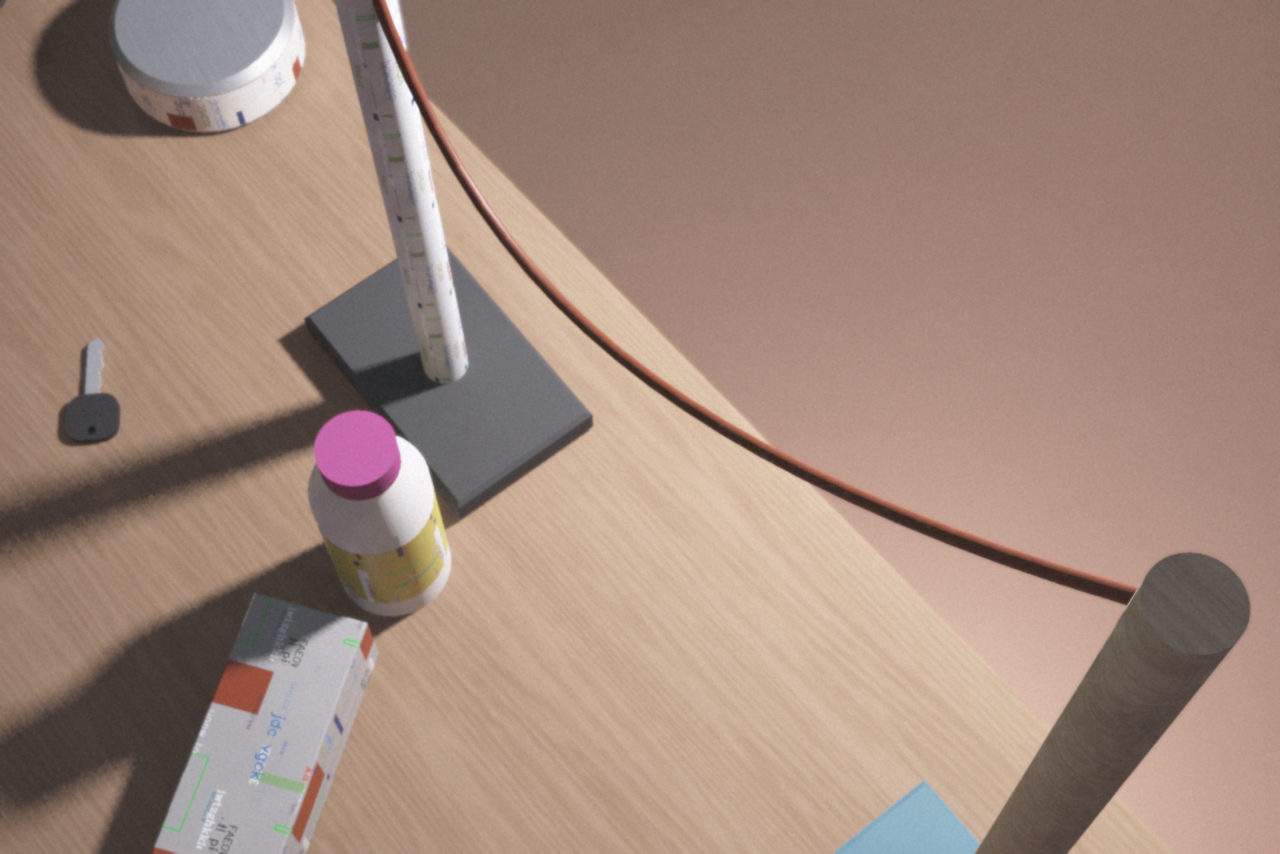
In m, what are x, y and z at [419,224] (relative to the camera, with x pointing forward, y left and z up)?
(0.689, 0.080, 0.074)

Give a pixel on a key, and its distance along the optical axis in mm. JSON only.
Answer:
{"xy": [93, 405], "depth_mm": 810}

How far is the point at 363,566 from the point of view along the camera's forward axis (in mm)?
722

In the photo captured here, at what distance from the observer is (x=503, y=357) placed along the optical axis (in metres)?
0.81

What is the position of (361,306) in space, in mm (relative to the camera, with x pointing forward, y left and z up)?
(817, 120, 52)

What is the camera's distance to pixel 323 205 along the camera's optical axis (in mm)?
857

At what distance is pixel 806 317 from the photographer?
1.54 meters

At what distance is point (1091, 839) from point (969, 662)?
0.271ft

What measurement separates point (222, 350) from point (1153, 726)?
52.3 cm

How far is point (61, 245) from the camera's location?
0.85m

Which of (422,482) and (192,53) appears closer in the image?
(422,482)

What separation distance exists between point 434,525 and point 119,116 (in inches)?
11.29

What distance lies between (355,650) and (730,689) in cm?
14.9

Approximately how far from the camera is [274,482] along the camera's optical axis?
2.614 feet

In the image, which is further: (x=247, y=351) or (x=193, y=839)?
(x=247, y=351)

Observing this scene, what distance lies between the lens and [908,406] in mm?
1507

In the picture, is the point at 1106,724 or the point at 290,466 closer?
the point at 1106,724

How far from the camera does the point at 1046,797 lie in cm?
46.6
